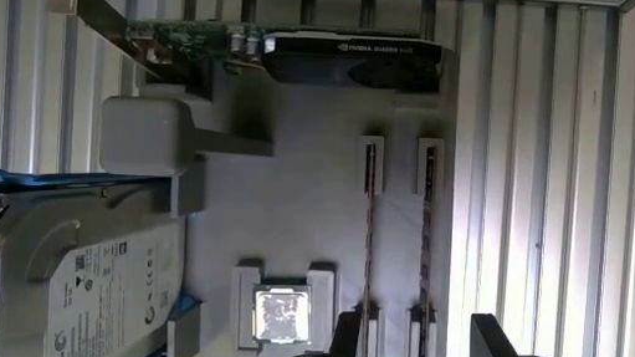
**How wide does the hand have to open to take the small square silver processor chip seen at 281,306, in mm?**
35 mm

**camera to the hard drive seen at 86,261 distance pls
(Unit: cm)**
21.9 cm

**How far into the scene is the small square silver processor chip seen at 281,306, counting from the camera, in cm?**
30.6 cm

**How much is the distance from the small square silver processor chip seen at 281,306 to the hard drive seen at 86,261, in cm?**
12.0 cm

